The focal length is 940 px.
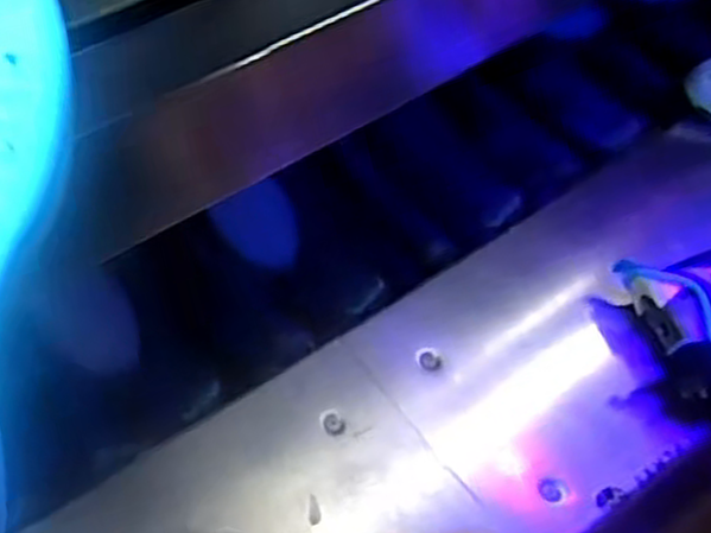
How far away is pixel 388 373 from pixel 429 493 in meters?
0.11

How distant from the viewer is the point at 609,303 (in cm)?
91.2

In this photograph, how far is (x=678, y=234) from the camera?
1.03 m

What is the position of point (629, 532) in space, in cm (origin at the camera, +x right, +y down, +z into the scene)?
(22.0, 22.0, 84.4)

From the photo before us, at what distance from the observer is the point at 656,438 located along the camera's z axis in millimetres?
855

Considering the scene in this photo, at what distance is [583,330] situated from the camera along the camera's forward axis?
928 mm

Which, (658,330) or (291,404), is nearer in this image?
(291,404)

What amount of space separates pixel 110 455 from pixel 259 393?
0.13 metres

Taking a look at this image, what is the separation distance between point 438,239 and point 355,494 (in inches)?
12.36

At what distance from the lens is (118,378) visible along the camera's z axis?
0.76 meters

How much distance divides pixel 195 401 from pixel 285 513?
13.9 cm

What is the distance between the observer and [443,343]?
85.8 centimetres

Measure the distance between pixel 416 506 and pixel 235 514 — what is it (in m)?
0.14

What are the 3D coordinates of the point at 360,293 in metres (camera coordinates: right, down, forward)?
(0.002, 0.026, 0.904)

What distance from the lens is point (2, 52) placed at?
12.60 inches

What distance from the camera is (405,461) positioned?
75.9 cm

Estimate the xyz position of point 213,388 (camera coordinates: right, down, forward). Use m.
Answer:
(-0.123, 0.106, 0.808)

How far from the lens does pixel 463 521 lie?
2.427 ft

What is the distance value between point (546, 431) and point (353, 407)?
0.17m

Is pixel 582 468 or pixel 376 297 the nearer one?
pixel 582 468
